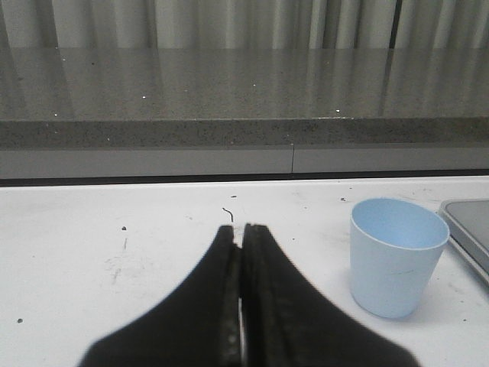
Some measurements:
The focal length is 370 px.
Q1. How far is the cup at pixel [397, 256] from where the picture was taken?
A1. About 11.2in.

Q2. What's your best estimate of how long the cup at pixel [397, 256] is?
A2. About 4.1in.

